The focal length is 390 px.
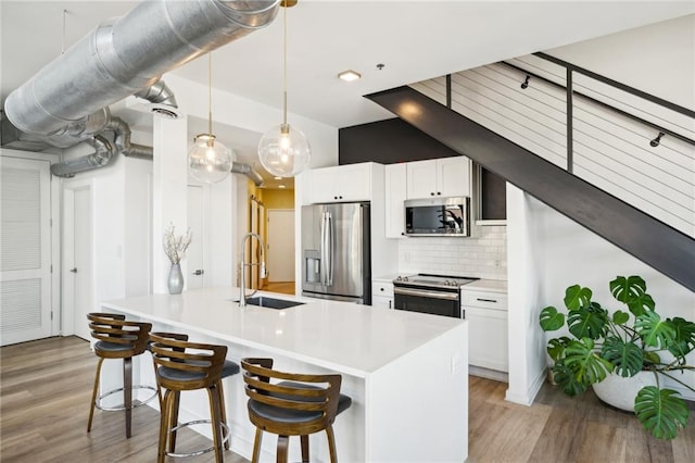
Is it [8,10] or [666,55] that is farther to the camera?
[666,55]

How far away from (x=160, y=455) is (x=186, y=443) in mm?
439

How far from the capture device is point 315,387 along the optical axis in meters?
2.07

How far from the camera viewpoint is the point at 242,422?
2.67 m

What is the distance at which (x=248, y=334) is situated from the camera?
2.22 meters

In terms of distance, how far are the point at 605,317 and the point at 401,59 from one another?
2.71 meters

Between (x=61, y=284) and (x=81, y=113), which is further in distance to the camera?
(x=61, y=284)

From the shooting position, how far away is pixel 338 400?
180cm

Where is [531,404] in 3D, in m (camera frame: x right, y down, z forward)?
(1.55, 1.46, 3.32)

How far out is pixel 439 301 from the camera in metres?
4.05

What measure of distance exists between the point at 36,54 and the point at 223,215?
283 cm

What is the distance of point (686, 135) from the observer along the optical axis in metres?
3.31

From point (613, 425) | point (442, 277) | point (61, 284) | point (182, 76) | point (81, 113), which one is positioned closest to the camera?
point (81, 113)

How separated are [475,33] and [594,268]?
98.1 inches

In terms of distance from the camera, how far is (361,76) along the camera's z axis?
3605 mm

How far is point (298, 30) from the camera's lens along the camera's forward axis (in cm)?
277

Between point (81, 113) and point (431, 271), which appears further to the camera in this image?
point (431, 271)

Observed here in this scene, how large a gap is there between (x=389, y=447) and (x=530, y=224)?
8.29 ft

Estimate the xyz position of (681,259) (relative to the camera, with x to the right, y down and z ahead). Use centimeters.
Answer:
(223, 19, 264)

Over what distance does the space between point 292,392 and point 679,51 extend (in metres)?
4.12

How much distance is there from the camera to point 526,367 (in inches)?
131

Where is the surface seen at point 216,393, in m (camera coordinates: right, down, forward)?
(-0.78, 0.96, 2.34)

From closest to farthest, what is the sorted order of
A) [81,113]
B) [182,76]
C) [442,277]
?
[81,113], [182,76], [442,277]
